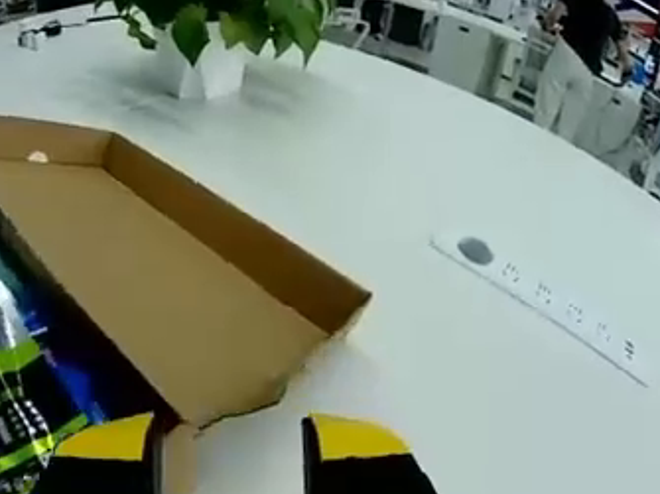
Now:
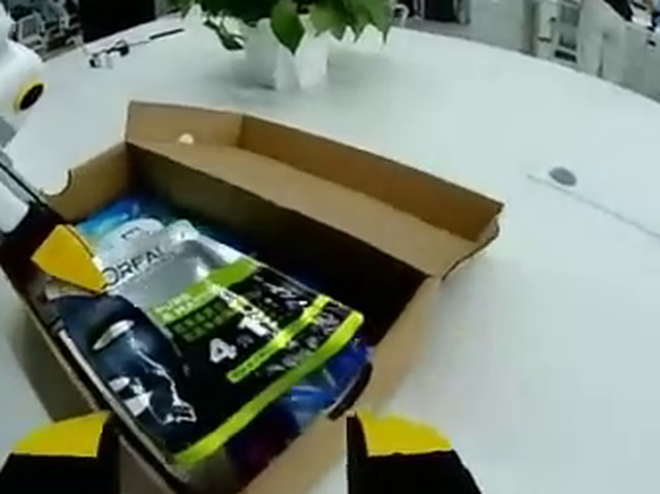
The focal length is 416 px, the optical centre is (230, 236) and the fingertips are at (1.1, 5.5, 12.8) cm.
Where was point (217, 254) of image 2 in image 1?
[6, 331]
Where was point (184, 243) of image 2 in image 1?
out of view
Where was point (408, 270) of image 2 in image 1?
[166, 409]
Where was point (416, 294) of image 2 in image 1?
[170, 434]
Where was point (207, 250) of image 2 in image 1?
[0, 322]
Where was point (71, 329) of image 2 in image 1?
out of view
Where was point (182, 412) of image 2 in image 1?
out of view
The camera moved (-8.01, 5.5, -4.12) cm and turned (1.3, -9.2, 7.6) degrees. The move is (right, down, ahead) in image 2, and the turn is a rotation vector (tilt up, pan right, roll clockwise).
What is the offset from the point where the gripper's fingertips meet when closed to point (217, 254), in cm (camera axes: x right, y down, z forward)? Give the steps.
Same point in image 1: (6, 331)
Lens distortion: too large to triangulate
Depth by eye ≈ 25.6 cm
Right of the camera = (x − centre x) × depth / focal length = (217 − 230) × 25.6 / 416 = -0.8 cm
Down from the camera = (y − centre y) × depth / focal length = (254 − 236) × 25.6 / 416 = 1.1 cm
Offset = (right, down, depth) − fingertips = (-0.8, 1.1, 25.6) − (1.1, 5.5, 12.8) = (-1.9, -4.4, 12.8) cm
Would the fingertips close on that exact spot? no
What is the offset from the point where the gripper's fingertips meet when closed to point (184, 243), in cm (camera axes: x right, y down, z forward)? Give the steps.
Same point in image 1: out of view, so can't triangulate
Depth by eye ≈ 27.6 cm
Right of the camera = (x − centre x) × depth / focal length = (184 − 230) × 27.6 / 416 = -3.1 cm
Down from the camera = (y − centre y) × depth / focal length = (243 − 236) × 27.6 / 416 = 0.5 cm
Offset = (right, down, depth) − fingertips = (-3.1, 0.5, 27.6) − (1.1, 5.5, 12.8) = (-4.2, -5.0, 14.8) cm
Would the fingertips close on that exact spot? no
